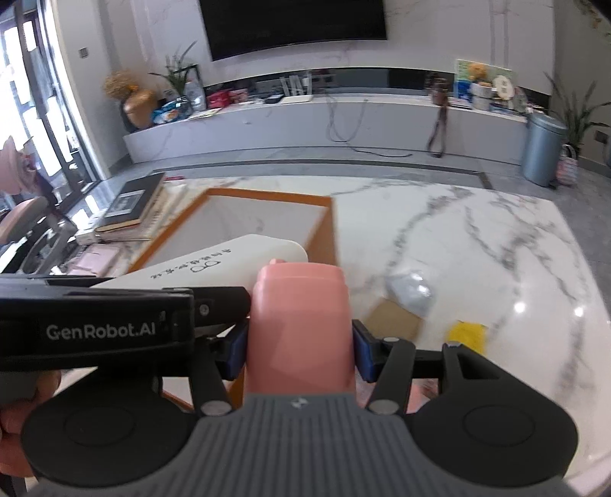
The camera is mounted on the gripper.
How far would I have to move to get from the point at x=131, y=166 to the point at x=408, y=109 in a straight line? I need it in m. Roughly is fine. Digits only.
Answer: 2.3
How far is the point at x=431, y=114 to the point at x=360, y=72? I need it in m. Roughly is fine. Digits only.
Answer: 0.5
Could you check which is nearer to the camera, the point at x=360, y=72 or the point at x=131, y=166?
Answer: point at x=360, y=72
